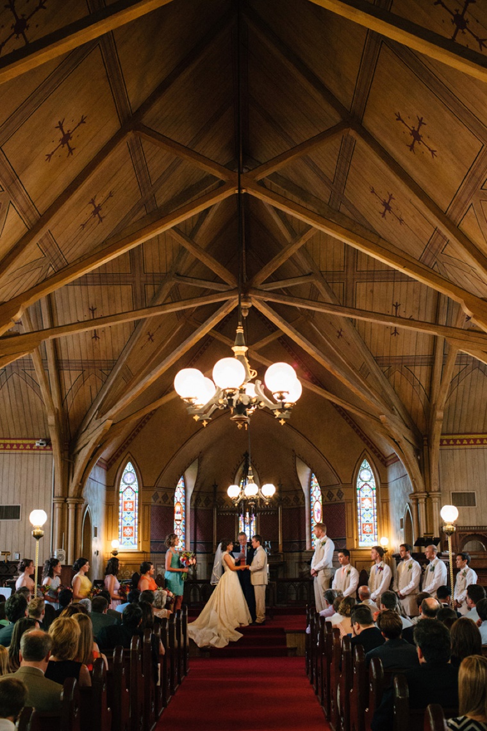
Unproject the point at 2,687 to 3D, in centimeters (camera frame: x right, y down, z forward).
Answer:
(-93, 125, 284)

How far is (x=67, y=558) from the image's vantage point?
14.4 metres

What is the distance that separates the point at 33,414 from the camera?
1495 cm

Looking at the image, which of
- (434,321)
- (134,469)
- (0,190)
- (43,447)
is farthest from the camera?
(134,469)

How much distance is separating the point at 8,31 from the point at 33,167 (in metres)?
1.99

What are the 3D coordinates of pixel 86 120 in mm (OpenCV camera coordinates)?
(-1792, -2791, 8336)

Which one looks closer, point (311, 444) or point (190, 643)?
point (190, 643)

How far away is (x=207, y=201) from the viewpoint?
32.0 ft

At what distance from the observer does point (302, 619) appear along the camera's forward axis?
13.7 m

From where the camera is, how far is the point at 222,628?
11.4 meters

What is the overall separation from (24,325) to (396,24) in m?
7.82

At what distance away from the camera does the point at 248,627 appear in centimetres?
1206

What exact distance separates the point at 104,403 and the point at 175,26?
25.7 feet

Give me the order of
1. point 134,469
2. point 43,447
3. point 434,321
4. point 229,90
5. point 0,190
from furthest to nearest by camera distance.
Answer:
1. point 134,469
2. point 43,447
3. point 434,321
4. point 229,90
5. point 0,190

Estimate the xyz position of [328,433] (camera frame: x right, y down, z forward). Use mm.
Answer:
(2086, 1661, 17984)

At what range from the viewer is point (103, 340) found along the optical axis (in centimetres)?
1362

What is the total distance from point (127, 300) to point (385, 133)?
6005 mm

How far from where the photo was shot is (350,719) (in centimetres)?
496

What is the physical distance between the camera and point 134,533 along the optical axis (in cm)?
1792

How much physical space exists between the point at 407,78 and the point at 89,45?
3.27 meters

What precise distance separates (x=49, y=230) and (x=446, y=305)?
6.43 metres

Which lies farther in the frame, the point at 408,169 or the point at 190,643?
the point at 190,643

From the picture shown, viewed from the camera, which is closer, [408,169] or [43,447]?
[408,169]
